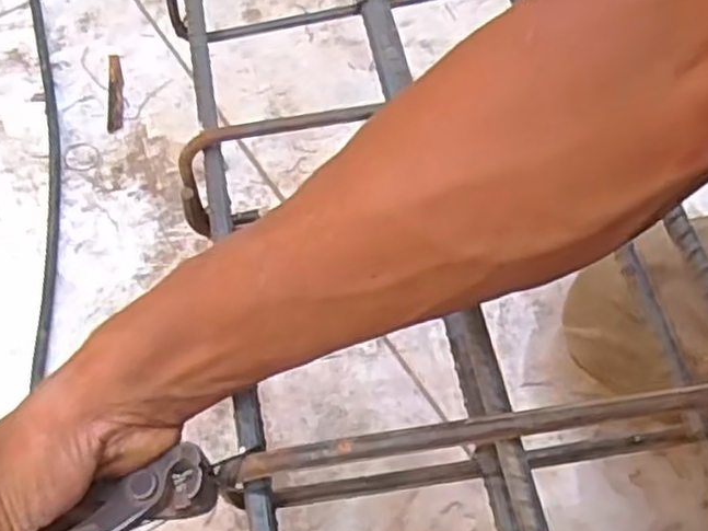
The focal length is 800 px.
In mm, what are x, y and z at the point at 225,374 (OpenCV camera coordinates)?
(-53, 45, 324)

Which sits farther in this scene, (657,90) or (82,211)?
(82,211)

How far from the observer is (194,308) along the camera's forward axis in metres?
0.31

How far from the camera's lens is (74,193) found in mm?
677

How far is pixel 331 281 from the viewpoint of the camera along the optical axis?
0.30 m

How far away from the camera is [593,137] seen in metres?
0.27

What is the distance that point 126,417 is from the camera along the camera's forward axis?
1.060 ft

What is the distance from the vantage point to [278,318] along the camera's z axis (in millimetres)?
306

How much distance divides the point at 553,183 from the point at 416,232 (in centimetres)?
4.8

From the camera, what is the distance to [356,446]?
340 millimetres

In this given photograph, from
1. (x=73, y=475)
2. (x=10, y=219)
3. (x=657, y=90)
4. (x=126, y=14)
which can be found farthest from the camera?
(x=126, y=14)

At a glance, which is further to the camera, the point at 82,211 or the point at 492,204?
the point at 82,211

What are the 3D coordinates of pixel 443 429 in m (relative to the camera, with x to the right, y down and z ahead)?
(0.036, 0.068, 0.346)

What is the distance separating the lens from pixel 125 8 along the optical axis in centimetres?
77.4

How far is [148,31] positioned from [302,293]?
552 millimetres

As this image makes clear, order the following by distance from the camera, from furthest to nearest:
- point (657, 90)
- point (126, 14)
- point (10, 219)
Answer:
point (126, 14) → point (10, 219) → point (657, 90)

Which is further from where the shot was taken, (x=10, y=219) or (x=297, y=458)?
(x=10, y=219)

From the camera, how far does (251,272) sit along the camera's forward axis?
0.31 meters

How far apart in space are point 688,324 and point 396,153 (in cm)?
33.3

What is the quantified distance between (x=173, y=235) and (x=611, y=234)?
45.2cm

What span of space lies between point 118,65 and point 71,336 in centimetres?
27.8

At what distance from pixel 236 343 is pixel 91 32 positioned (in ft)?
1.83

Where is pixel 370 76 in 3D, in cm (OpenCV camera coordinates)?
(1.5, -18.3, 77.0)
